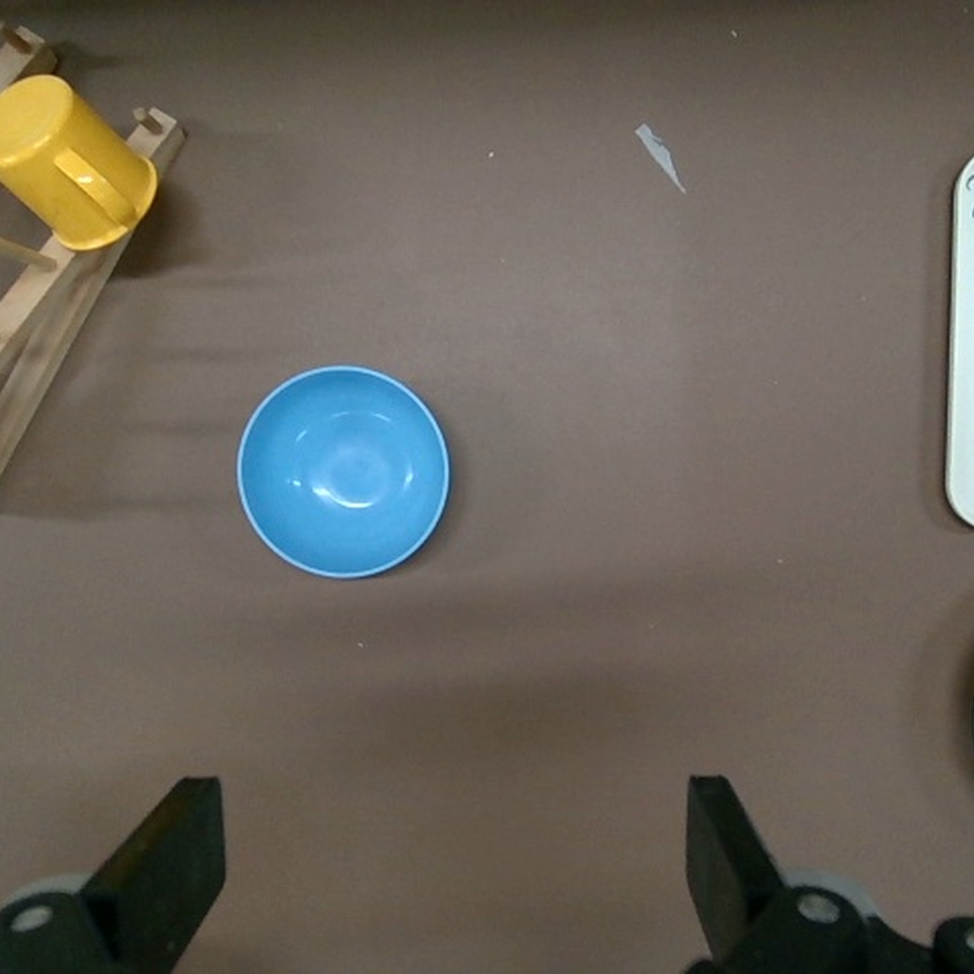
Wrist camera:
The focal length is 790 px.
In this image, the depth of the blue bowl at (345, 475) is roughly 53.6 cm.
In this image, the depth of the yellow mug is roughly 42.1 cm.
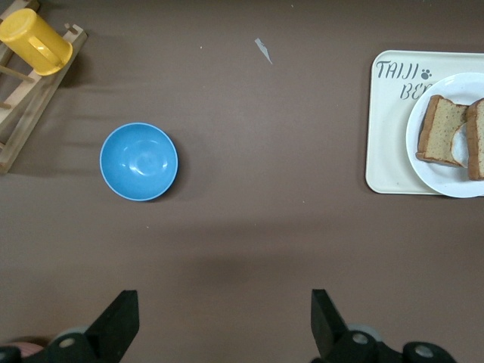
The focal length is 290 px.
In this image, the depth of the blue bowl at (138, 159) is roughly 53.7 cm.
